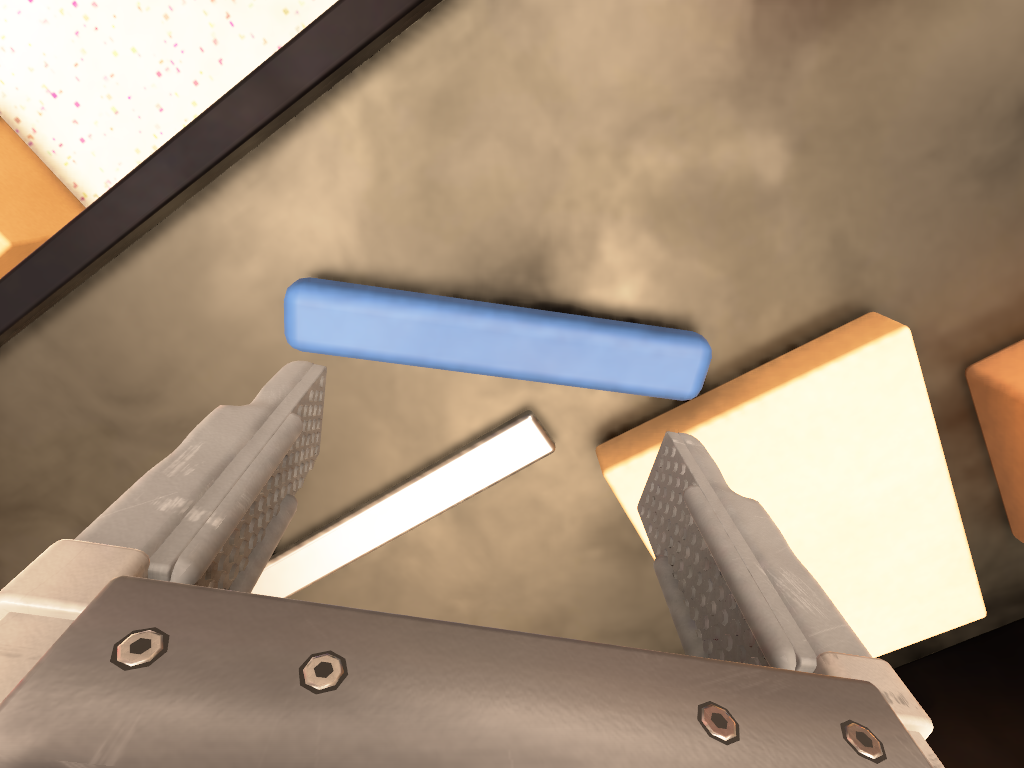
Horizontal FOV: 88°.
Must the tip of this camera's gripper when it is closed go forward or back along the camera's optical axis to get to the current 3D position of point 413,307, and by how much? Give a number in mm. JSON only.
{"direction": "forward", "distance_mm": 60}

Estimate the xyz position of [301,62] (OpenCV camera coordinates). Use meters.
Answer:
(-0.071, -0.108, 0.179)

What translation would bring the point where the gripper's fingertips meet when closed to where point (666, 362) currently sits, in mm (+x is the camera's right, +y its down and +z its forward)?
(70, -25, 70)

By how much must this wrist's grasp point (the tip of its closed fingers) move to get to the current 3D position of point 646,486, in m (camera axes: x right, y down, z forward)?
(0.046, 0.014, 0.006)

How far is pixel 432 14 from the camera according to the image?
18.9cm

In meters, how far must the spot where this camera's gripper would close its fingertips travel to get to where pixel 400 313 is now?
0.084

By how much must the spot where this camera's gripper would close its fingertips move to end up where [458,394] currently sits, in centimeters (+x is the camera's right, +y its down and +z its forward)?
(-2.0, -1.1, 9.8)

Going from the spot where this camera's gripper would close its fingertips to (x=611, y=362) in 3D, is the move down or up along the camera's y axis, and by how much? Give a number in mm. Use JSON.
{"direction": "up", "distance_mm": 25}

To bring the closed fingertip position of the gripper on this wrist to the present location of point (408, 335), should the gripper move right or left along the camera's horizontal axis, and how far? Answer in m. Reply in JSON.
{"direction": "left", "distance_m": 0.036}

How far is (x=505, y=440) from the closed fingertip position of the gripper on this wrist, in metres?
0.100

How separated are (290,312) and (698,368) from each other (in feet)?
0.552

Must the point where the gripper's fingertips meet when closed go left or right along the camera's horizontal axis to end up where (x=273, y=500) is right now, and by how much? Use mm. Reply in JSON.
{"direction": "left", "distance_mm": 46}

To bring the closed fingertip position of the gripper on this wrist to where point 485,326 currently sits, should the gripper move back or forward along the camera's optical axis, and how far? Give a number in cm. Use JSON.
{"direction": "forward", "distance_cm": 6.2}

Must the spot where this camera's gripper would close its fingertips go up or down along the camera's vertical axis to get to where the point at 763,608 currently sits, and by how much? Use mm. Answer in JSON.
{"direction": "down", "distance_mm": 23}

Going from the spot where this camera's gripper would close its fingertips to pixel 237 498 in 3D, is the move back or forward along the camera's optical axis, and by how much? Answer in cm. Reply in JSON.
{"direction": "back", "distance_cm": 6.3}

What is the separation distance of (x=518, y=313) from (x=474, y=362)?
0.089ft

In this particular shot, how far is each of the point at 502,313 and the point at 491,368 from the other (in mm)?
23

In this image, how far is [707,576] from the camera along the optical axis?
0.116m

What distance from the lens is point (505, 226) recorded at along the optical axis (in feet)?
0.721

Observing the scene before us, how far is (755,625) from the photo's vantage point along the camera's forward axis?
0.092m
